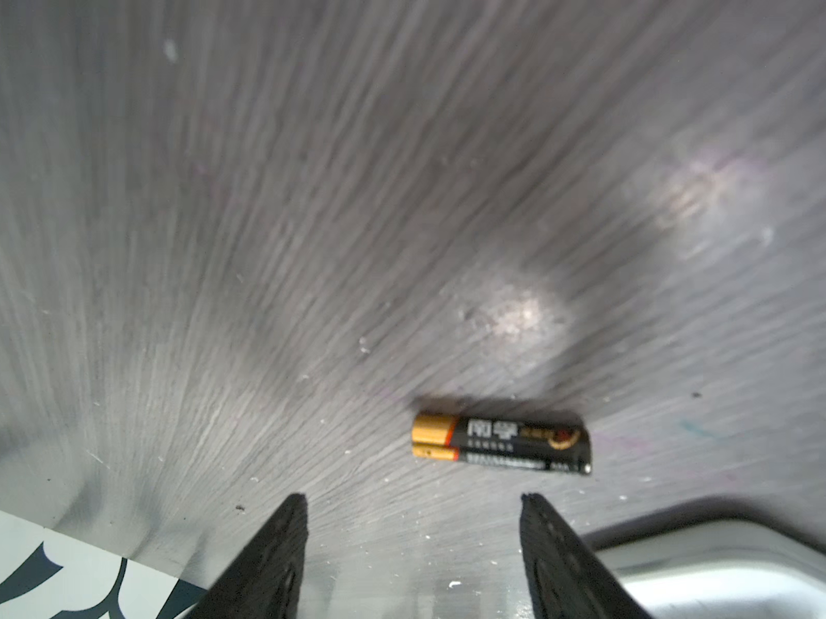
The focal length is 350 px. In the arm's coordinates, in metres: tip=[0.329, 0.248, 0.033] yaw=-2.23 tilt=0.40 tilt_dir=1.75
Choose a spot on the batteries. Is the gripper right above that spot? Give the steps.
Batteries: pixel (501, 443)
Where the gripper would land: (428, 445)
Error right in the picture ≈ 0.019 m
Error up in the picture ≈ 0.020 m
Picture right, in the arm's axes = (cos(yaw), sin(yaw)) = (cos(-2.23), sin(-2.23)) = (-0.612, -0.790)
Picture up, in the arm's axes = (-sin(yaw), cos(yaw)) = (0.790, -0.612)
Move = error right * picture right + error up * picture up = 0.019 * (-0.612, -0.790) + 0.020 * (0.790, -0.612) = (0.004, -0.027) m
Target = tip + move = (0.329, 0.248) + (0.004, -0.027) = (0.333, 0.221) m
Length of the move = sqrt(0.004^2 + (-0.027)^2) = 0.027 m
Lined up (within 0.02 m)? 0.027 >= 0.02, so no
